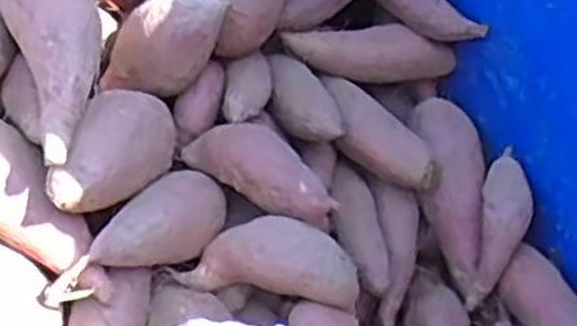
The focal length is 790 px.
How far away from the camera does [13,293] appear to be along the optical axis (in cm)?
56.1

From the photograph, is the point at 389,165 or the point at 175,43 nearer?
the point at 175,43

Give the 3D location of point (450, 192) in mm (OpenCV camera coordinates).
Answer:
(136, 25, 668)

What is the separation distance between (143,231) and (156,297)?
0.066 meters

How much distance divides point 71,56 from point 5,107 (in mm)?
95

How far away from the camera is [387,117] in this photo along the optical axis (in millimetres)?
685

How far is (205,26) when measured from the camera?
0.593 meters

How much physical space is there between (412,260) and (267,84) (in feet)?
0.651

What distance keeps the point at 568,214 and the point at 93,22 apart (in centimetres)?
39.8

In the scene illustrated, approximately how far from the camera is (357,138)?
2.152 feet

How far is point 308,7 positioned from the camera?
0.679m

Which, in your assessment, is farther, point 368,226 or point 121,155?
point 368,226

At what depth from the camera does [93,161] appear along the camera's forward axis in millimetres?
540

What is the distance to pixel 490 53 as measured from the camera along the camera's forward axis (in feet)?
2.252

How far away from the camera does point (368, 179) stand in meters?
0.702

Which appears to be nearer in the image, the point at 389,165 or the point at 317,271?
the point at 317,271

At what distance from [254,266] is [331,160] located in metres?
0.141

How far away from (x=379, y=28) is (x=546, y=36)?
15.7 cm

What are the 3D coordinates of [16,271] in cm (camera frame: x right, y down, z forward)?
(-19.6, 7.8, 57.2)

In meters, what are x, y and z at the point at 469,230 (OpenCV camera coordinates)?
(0.151, 0.056, 0.663)

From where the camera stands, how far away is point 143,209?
0.571 meters
